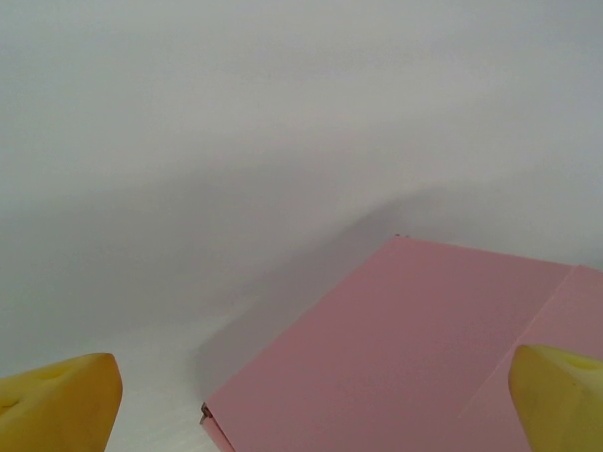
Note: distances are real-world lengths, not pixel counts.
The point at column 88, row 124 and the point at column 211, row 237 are 4.5 inches apart.
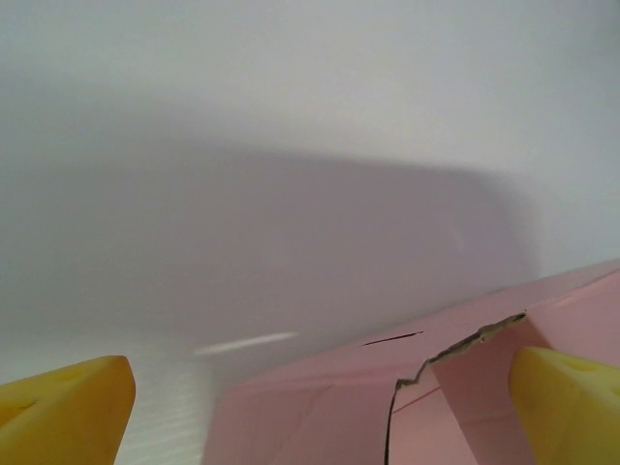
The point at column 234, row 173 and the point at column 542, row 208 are 11.1 inches apart.
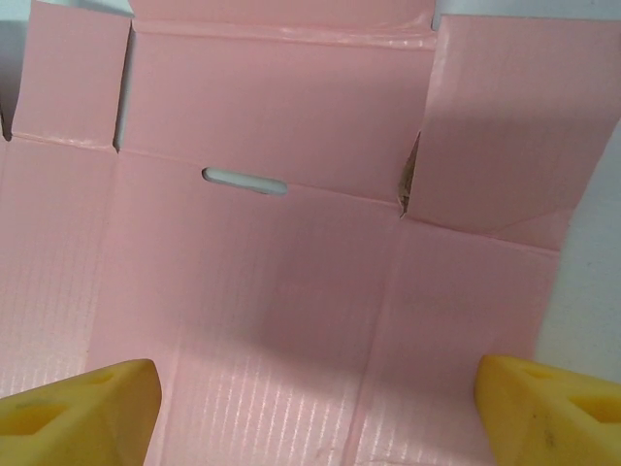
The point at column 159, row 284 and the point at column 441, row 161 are 3.6 inches apart.
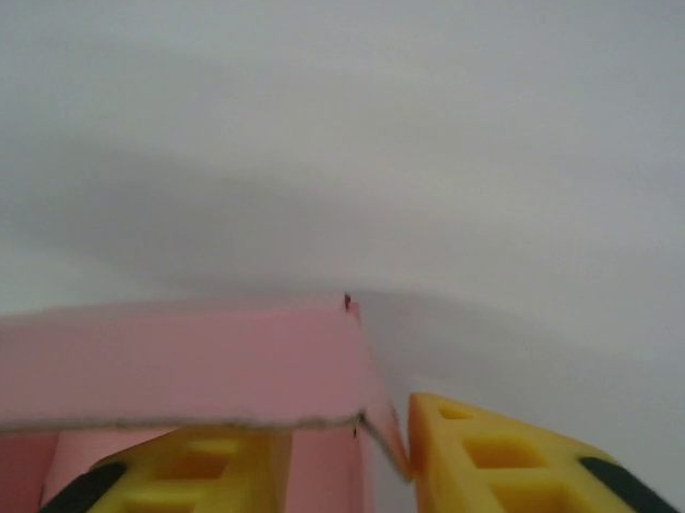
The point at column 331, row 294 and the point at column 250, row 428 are 6.5 inches apart.
